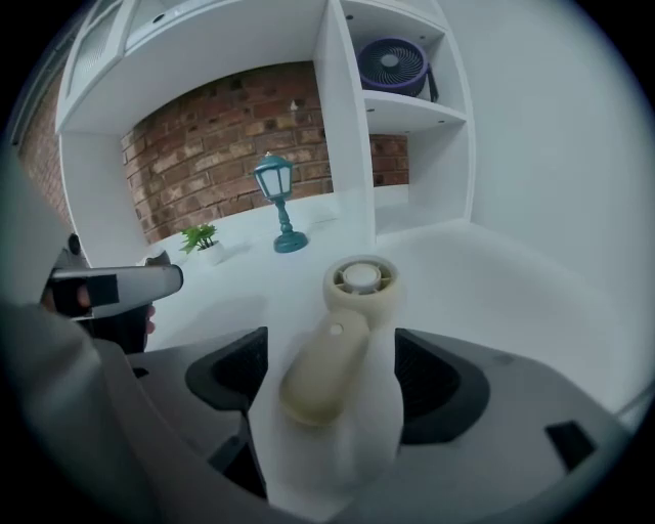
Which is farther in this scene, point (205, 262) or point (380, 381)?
point (205, 262)

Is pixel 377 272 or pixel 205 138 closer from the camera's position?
pixel 377 272

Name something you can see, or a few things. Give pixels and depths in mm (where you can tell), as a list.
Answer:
- blue lamp (278, 195): 262 mm
- fan (347, 329)
- small potted plant (202, 241): 279 mm

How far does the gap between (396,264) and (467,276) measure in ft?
0.34

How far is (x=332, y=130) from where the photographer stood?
0.30 m

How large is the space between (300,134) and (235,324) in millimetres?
542

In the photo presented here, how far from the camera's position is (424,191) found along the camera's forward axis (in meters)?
0.41

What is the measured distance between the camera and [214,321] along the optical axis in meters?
0.16

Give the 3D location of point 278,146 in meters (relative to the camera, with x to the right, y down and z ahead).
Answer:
(-0.160, -0.353, 0.420)

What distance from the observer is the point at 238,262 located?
0.30 meters

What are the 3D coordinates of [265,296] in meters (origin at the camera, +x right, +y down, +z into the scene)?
(-0.086, 0.053, 0.198)

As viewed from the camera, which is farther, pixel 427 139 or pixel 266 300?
pixel 427 139

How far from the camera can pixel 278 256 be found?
298 millimetres

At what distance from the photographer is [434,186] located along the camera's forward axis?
362mm

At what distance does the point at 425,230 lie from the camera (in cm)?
29.6

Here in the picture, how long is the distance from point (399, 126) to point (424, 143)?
99 mm

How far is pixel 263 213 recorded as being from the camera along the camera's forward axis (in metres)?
0.43

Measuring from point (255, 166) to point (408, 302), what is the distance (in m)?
0.55
